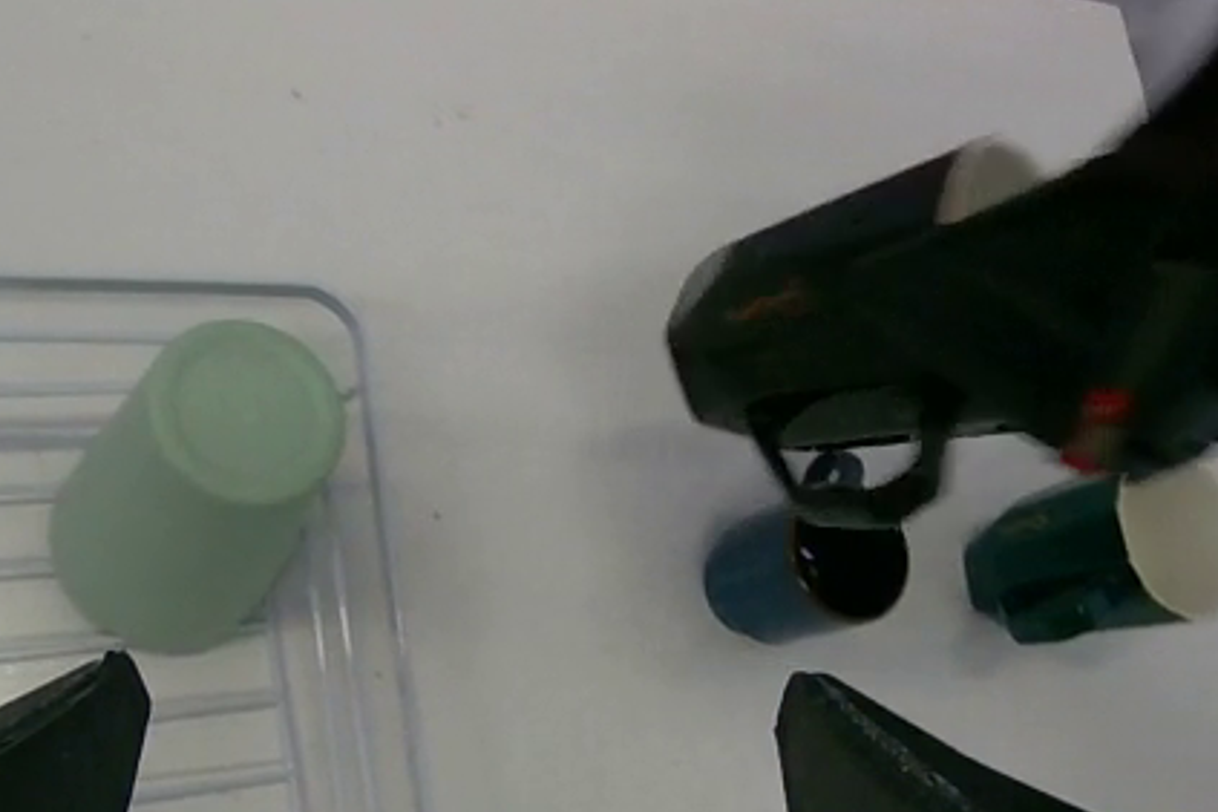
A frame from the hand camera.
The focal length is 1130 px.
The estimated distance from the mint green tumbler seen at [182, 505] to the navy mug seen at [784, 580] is 26.1 cm.
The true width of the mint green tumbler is 7.0 cm.
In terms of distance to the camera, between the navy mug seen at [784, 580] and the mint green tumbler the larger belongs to the navy mug.
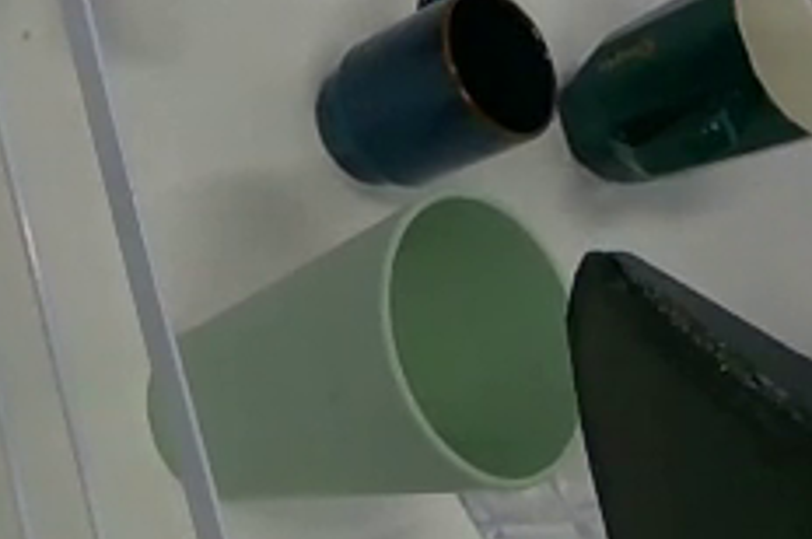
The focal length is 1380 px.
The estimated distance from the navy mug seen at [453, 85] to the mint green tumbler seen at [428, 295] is 9.1 cm.
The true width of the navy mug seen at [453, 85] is 6.4 cm.
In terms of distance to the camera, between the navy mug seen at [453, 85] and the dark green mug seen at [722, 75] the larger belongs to the dark green mug.
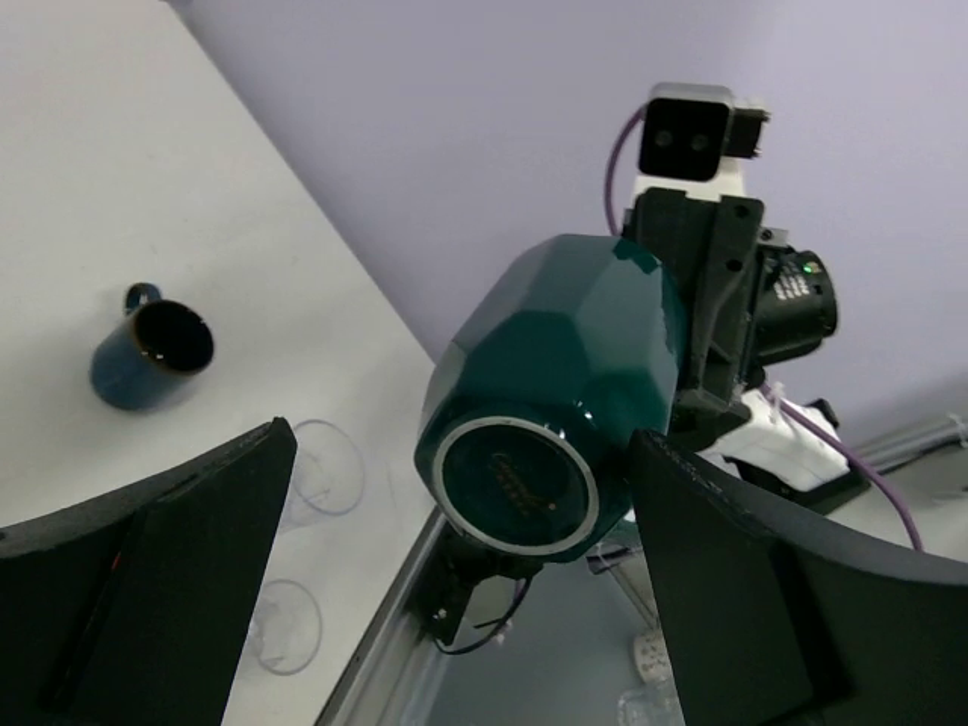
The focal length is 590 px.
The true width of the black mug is 6.2 cm.
